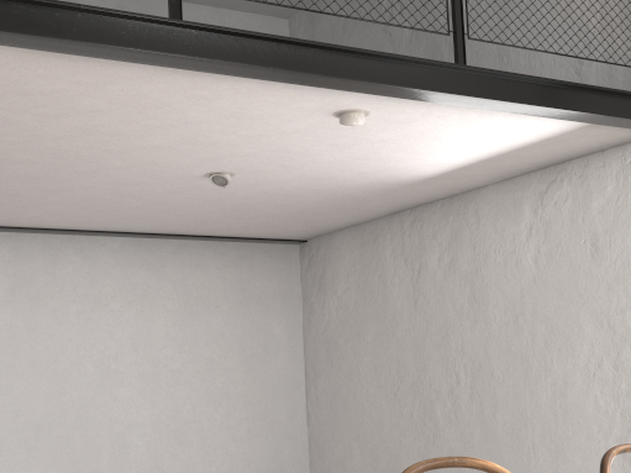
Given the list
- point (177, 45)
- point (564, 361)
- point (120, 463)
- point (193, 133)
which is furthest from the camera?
point (120, 463)

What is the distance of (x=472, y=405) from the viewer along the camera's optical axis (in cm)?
738

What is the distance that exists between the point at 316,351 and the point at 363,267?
3.18 ft

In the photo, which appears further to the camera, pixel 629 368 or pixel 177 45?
pixel 629 368

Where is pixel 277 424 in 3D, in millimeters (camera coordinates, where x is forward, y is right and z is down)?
(9055, -319, 1566)

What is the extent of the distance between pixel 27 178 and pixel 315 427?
145 inches

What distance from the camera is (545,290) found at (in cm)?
684

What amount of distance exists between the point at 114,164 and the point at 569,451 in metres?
3.20

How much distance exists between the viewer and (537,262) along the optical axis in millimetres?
6908

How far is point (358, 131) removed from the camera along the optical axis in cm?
576

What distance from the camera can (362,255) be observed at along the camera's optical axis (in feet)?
28.2

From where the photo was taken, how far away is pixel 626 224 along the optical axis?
6298 mm

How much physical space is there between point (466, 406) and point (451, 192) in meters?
1.47

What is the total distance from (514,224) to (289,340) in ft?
9.12

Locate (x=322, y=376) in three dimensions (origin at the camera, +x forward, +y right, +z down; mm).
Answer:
(9028, 62, 1158)

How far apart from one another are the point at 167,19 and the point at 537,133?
95.4 inches

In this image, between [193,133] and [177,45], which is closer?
[177,45]

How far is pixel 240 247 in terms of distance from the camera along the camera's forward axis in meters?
9.14

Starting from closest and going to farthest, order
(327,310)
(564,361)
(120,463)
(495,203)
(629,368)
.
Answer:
(629,368) → (564,361) → (495,203) → (120,463) → (327,310)

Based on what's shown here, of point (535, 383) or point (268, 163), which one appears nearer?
point (268, 163)

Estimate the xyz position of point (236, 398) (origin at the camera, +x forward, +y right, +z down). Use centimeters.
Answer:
(889, -65, 132)

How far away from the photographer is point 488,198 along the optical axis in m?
7.35

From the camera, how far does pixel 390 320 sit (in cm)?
824
